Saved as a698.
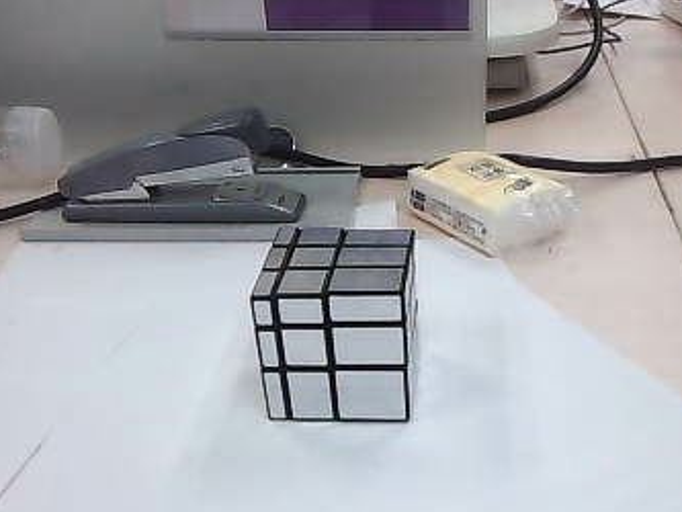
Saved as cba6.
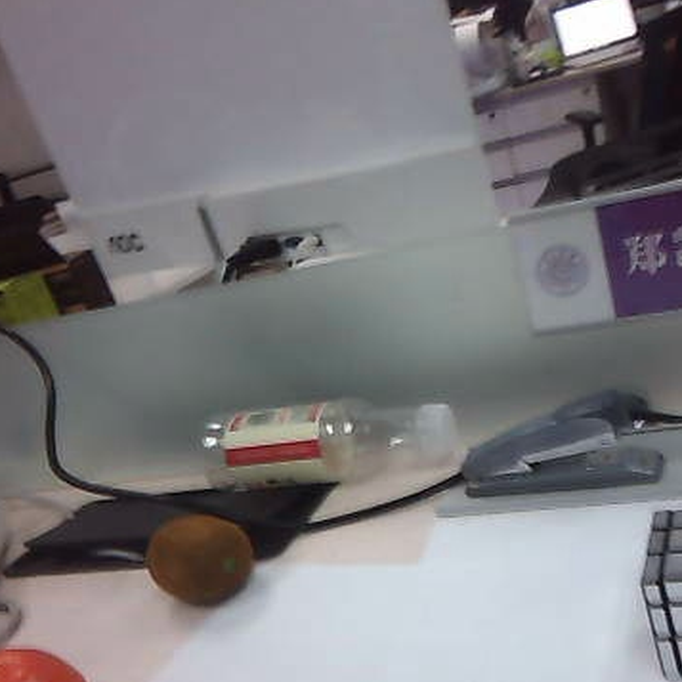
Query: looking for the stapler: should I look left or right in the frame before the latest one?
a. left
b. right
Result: a. left
